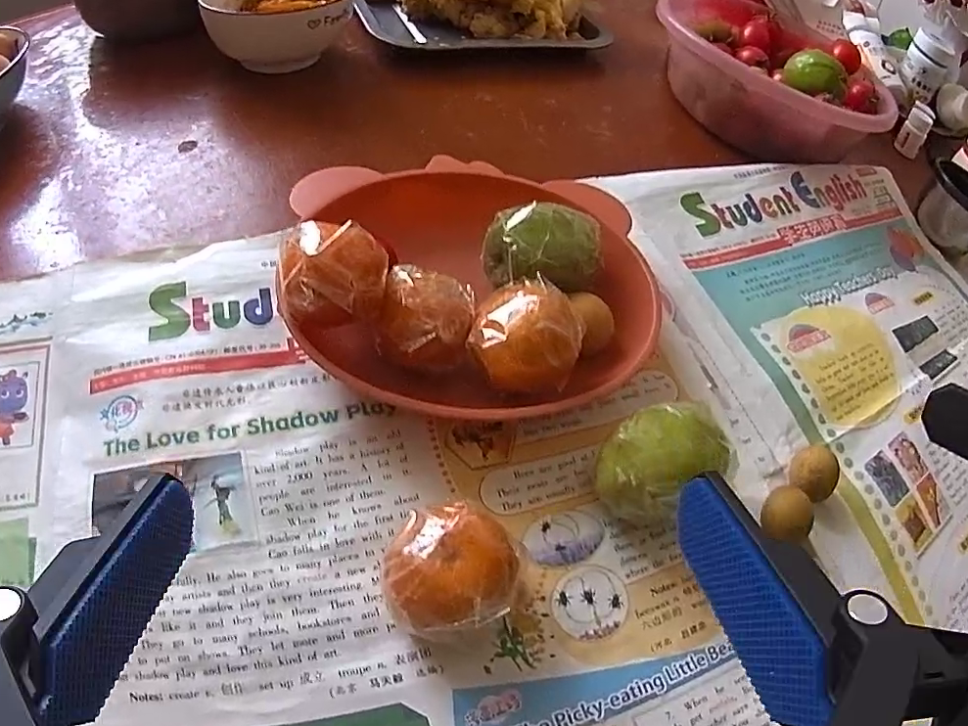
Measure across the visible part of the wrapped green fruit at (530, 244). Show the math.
Actual span ≈ 5.1 cm
Endpoints: (483, 243), (602, 248)
Apparent span = √((602 - 483)² + (248 - 243)²) = 119 px
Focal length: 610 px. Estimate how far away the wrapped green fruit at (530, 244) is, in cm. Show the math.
Depth = focal length · actual span / apparent span = 610 · 5.1 / 119 = 26.1 cm
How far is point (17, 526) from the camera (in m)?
0.176
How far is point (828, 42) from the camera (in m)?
0.411
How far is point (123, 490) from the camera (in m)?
0.191
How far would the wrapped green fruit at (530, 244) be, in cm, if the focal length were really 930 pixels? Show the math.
Depth = focal length · actual span / apparent span = 930 · 5.1 / 119 = 39.9 cm
